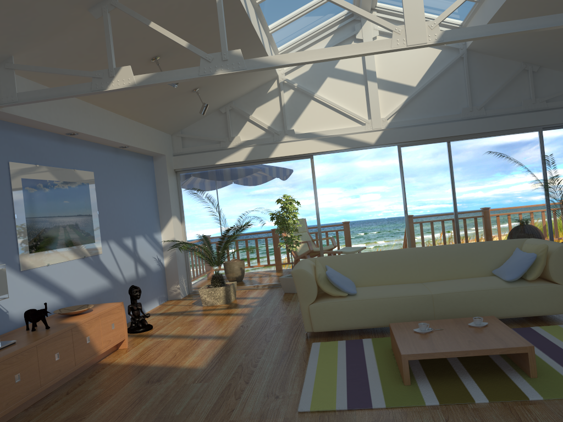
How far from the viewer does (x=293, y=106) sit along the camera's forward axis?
753 centimetres

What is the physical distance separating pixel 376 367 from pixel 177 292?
4.54 m

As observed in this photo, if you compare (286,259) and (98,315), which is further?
(286,259)

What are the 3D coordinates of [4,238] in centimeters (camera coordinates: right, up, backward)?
(-228, -22, -400)

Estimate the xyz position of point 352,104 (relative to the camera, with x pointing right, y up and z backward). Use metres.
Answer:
(1.08, 1.63, -7.42)

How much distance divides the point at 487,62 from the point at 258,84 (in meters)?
3.41

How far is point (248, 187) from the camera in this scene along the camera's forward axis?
7665 millimetres

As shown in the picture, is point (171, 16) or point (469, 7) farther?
point (469, 7)

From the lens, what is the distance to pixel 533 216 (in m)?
7.10

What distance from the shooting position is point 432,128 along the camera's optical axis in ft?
23.6

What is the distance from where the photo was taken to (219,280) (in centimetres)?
668

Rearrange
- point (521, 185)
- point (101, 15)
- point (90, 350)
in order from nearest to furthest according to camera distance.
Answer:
point (101, 15), point (90, 350), point (521, 185)

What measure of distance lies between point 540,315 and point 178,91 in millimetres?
4692

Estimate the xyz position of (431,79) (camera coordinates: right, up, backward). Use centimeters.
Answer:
(222, 194, -721)

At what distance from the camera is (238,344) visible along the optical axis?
4.52m

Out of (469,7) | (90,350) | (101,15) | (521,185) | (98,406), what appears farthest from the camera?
(521,185)

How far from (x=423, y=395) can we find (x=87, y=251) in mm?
3806

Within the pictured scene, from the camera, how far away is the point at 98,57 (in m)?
4.44

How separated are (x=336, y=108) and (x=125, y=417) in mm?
5544

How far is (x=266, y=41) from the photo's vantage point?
643 centimetres

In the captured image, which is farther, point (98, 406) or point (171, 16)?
point (171, 16)

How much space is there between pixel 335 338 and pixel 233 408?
1.53 metres

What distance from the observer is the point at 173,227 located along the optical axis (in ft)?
24.3
